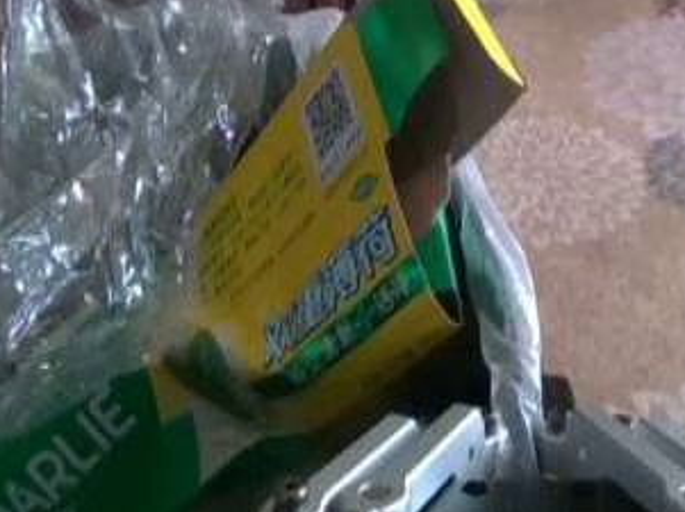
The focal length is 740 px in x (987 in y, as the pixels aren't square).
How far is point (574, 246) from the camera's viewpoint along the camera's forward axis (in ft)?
3.198

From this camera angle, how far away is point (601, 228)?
39.16 inches

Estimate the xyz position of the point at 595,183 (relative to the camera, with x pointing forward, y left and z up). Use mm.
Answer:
(1083, -384, 82)

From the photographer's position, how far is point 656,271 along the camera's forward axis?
90.5cm

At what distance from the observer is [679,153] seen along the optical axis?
43.66 inches

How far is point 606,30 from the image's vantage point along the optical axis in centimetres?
151.7

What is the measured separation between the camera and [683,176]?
41.85 inches

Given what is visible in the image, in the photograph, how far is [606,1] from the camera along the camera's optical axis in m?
1.662

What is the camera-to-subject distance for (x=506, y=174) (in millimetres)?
1128

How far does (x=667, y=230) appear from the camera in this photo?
96.6 cm
